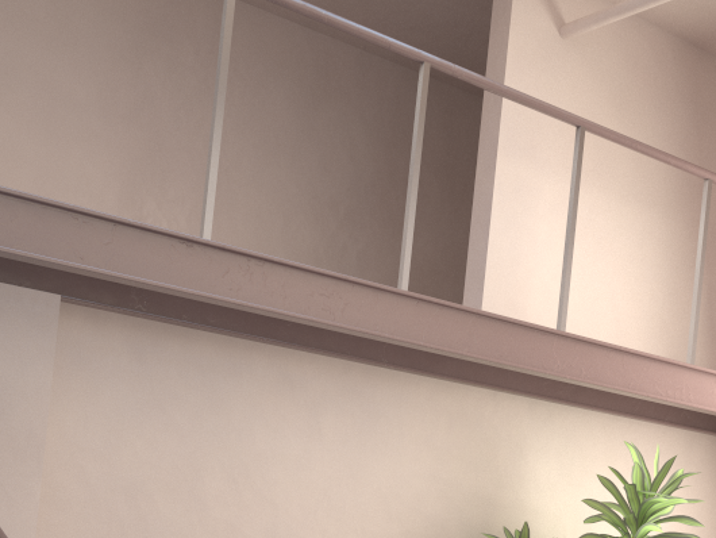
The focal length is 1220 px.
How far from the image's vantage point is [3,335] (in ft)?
15.4

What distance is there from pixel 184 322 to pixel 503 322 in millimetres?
1331

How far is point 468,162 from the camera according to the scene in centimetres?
856

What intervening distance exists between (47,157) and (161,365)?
2.18 meters

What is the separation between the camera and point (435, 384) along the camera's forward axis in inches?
234

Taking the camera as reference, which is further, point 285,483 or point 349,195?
point 349,195

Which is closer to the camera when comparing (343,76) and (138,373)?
(138,373)

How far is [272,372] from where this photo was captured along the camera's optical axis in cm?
548

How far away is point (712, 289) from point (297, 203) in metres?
2.56

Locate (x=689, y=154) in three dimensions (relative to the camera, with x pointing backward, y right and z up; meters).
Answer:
(-7.25, 1.93, 0.67)

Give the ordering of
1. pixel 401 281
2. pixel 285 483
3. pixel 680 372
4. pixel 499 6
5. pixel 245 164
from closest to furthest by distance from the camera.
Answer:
pixel 401 281
pixel 285 483
pixel 680 372
pixel 499 6
pixel 245 164

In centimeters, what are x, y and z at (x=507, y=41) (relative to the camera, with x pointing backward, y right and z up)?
(-658, 77, 114)

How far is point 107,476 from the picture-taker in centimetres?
502

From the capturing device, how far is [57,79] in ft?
23.3

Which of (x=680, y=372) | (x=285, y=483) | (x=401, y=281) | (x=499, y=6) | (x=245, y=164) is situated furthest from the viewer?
(x=245, y=164)

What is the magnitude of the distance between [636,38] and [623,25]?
0.38 ft

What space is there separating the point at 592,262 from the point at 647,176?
68 cm

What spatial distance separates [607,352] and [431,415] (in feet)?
2.98

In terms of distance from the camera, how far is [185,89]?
7.49 meters

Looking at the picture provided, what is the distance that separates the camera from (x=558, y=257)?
6609mm

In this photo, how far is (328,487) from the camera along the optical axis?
219 inches

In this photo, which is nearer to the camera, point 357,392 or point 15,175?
point 357,392

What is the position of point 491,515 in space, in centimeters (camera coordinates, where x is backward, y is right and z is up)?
(-605, 66, -122)
